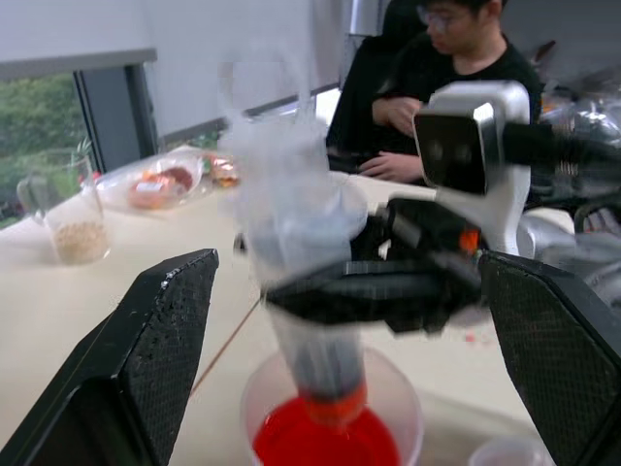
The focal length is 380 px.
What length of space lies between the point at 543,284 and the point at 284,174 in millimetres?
84

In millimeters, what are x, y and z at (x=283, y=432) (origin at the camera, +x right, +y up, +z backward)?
(-16, -120, -234)

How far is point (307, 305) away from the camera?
0.432 ft

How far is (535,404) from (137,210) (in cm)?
57.3

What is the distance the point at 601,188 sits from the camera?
14.1 centimetres

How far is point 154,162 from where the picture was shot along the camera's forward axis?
620 millimetres

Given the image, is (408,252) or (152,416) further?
(408,252)

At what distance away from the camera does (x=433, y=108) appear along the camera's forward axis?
173 mm

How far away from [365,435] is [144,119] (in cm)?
94.3

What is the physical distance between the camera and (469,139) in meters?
0.160

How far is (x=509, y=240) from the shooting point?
0.177 m

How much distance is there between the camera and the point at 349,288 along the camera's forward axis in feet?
0.433

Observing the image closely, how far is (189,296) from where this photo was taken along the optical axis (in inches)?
3.26

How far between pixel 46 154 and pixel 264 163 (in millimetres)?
427

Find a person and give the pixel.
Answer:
[439,66]

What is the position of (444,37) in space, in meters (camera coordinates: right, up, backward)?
(0.312, 0.460, -0.882)

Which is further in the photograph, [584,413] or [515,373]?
[515,373]

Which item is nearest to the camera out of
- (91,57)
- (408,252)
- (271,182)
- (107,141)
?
(271,182)
